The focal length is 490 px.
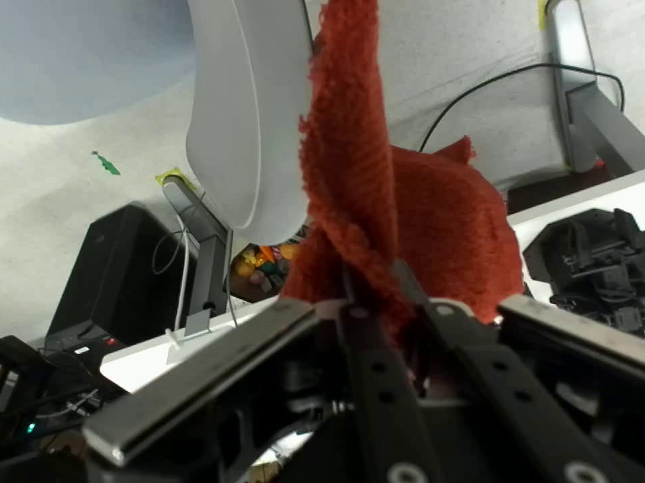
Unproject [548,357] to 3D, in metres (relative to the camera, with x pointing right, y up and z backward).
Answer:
(0.051, -0.026, -0.115)

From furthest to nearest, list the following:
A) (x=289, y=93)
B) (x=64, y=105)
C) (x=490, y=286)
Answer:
(x=64, y=105), (x=289, y=93), (x=490, y=286)

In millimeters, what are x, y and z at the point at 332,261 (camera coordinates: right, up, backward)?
(3, -6, -155)

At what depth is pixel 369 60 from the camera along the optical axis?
0.151 meters

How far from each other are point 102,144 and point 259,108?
1.114 meters

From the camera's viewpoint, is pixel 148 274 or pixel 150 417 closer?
pixel 150 417

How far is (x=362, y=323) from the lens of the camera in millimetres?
121

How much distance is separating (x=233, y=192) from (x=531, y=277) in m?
0.525

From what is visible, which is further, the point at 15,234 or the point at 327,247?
the point at 15,234

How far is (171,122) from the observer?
1.240m

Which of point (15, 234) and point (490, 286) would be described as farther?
point (15, 234)

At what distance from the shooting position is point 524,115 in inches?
51.15

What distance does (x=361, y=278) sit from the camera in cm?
14.8

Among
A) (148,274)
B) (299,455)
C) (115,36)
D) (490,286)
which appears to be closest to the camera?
(299,455)

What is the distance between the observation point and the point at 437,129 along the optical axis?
1319mm

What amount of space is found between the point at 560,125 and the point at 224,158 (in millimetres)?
1151

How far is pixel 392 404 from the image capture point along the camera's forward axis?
8.5 centimetres

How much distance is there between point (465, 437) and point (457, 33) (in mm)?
1216

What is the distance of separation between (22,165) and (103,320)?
1.751ft

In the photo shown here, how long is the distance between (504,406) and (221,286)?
4.018 feet

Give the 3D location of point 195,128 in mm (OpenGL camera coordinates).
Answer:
(-141, 126, -539)

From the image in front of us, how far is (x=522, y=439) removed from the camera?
0.252ft

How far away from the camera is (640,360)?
107mm
